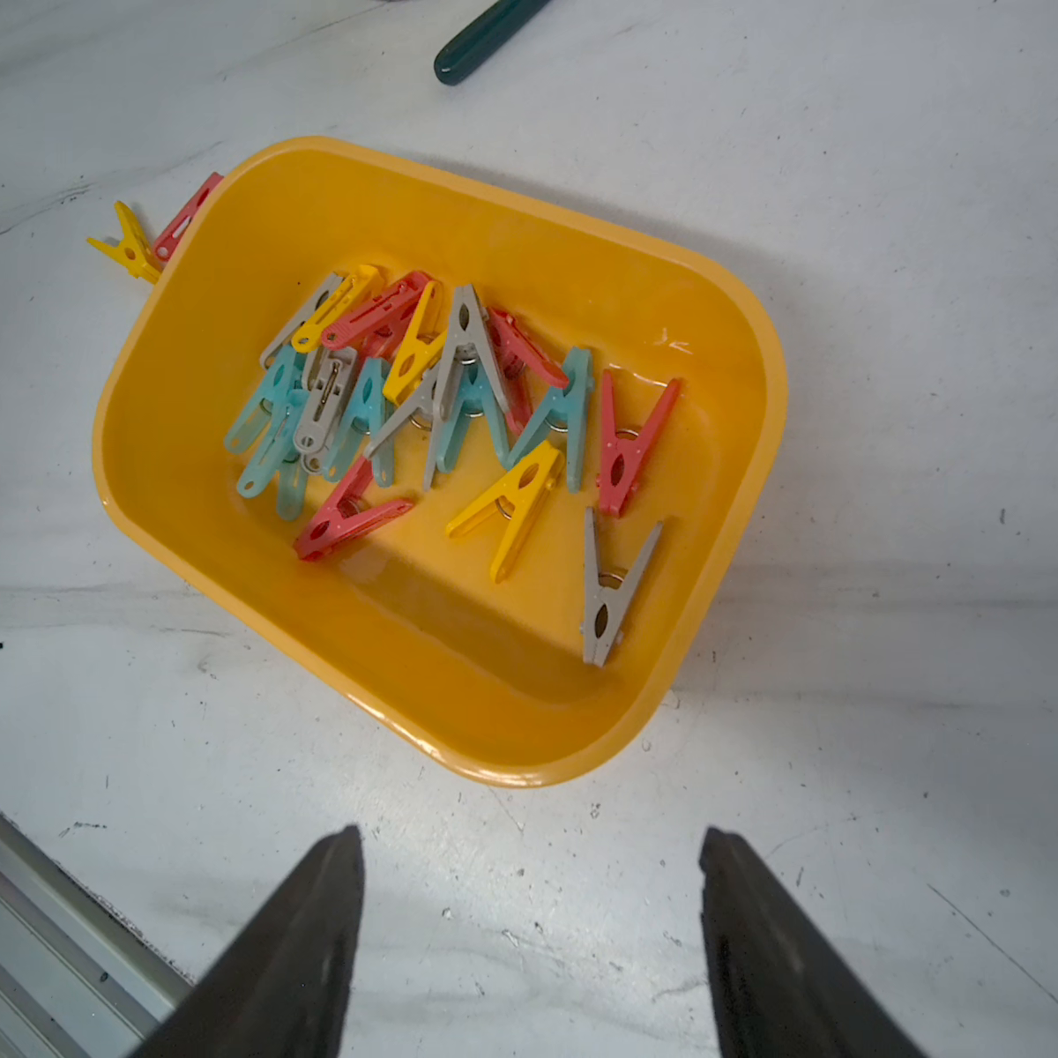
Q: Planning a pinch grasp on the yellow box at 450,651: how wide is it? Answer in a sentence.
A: The yellow box at 450,651 is roughly 166mm across.
